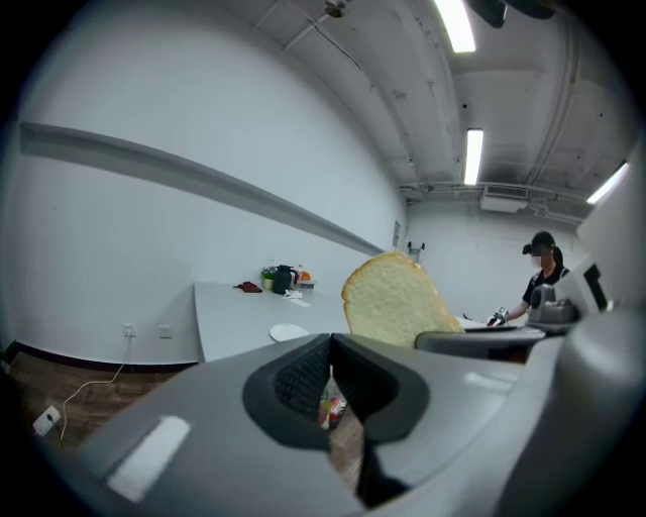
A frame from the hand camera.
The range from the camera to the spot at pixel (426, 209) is 3.259 m.
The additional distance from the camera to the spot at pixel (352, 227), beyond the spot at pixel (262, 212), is 0.675 m.
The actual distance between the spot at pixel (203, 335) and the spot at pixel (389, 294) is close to 0.539 m.
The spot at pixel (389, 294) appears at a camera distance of 0.148 m.
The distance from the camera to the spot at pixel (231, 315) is 0.564 m.
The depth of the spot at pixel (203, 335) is 0.372 m.
